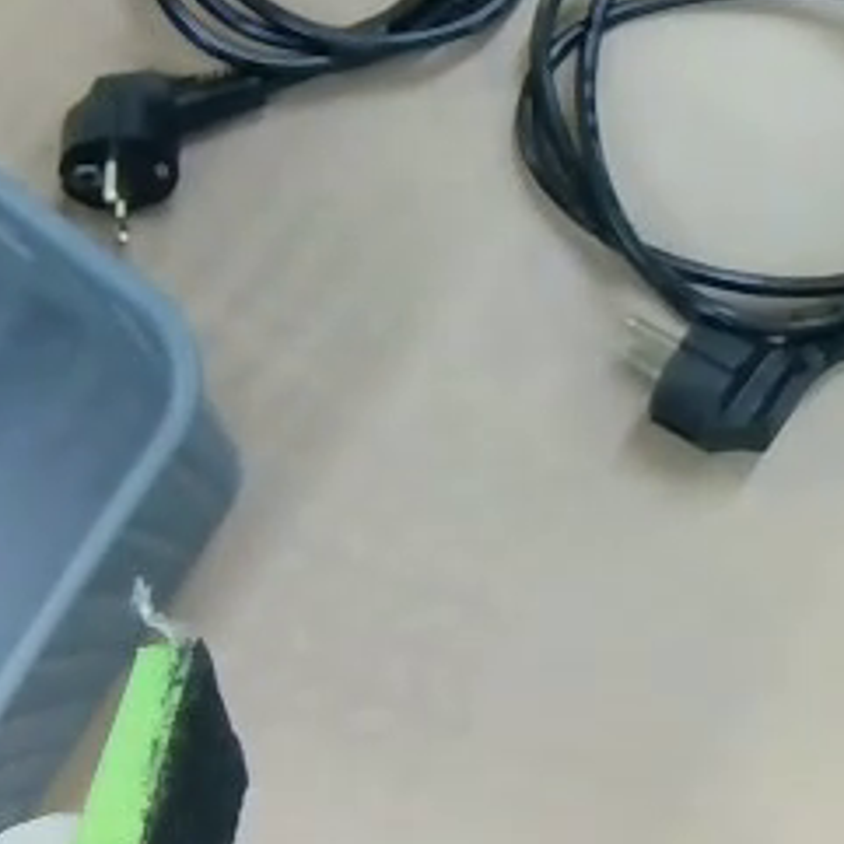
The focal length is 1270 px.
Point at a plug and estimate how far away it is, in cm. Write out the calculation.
Position in the image: (730, 390)
Opposite edges: (711, 449), (733, 335)
Span in pixels = sqrt((733 - 711)^2 + (449 - 335)^2) = 116 px
Physical span: about 3.3 cm
Depth = focal length * physical span / span in pixels = 1270 * 3.3 / 116 = 36.1 cm
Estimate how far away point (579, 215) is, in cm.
39.4
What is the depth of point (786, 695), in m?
0.37
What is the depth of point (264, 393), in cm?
37.7
